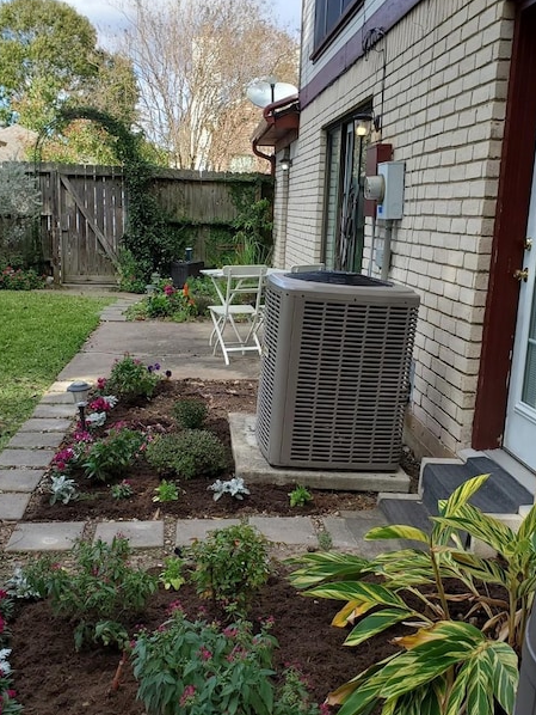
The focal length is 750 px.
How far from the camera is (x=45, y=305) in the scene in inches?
408

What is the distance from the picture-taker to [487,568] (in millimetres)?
2468

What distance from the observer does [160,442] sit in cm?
422

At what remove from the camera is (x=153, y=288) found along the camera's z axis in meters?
11.5

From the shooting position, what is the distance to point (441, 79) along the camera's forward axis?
4304mm

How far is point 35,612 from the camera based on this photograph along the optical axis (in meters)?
2.60

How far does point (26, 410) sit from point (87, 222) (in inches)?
330

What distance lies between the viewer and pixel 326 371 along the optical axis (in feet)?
12.3

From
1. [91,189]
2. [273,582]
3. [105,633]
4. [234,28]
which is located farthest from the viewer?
[234,28]

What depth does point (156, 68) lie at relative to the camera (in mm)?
21369

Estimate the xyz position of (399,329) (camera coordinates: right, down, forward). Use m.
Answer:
(0.65, -0.14, 3.76)

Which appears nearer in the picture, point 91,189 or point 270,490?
point 270,490

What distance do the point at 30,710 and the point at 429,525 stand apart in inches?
76.9

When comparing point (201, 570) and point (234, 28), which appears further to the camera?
point (234, 28)

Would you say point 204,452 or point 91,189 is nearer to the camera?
point 204,452

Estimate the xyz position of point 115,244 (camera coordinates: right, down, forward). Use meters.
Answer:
(-2.69, -1.97, 13.22)

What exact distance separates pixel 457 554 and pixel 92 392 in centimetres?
343

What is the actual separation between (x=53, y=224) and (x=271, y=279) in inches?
391

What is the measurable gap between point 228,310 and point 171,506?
4062mm

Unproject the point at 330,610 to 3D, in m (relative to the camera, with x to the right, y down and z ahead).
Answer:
(0.22, 0.91, 2.64)

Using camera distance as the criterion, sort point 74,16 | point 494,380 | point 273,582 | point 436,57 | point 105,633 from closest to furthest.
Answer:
1. point 105,633
2. point 273,582
3. point 494,380
4. point 436,57
5. point 74,16

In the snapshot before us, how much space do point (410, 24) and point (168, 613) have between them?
4.11 metres

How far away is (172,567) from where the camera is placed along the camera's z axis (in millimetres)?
2808
